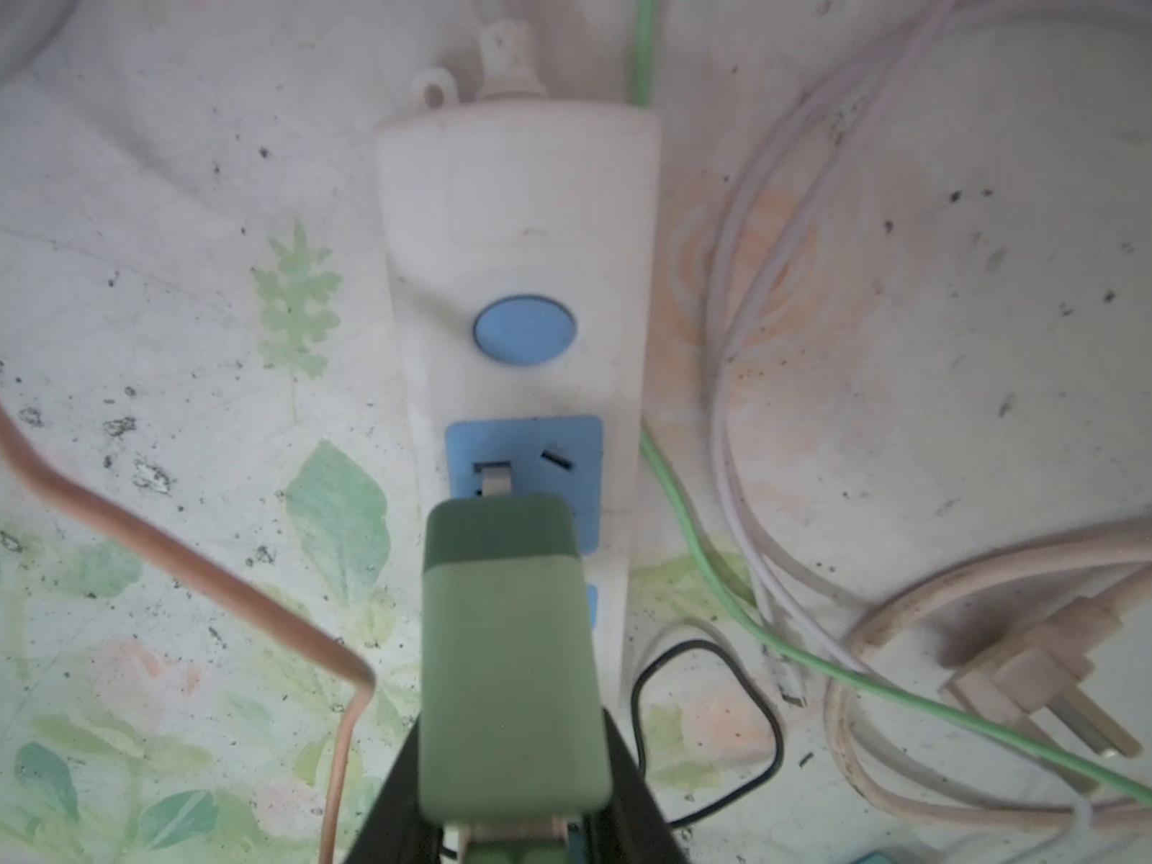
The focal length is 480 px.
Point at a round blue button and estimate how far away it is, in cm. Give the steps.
Position in the image: (525, 328)
Endpoints: (474, 330), (575, 330)
Apparent size = 575 - 474 = 101 px
Physical size: about 2.0 cm
Depth = focal length * physical size / apparent size = 480 * 2.0 / 101 = 9.5 cm
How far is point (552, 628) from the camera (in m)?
0.072
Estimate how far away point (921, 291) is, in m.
0.122
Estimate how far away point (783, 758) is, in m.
0.190
